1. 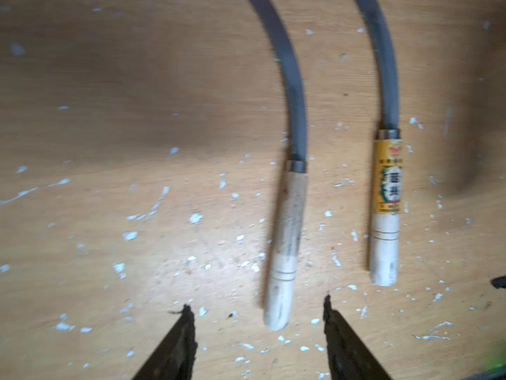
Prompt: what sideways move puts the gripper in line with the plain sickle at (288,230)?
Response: 2.7 cm right

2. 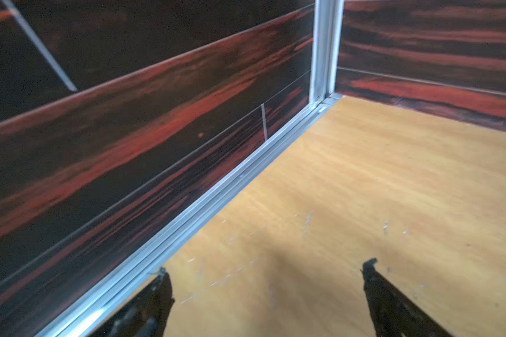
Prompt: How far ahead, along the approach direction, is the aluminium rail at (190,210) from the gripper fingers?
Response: 16.8 cm

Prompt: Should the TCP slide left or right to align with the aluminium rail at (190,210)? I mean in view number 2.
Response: left

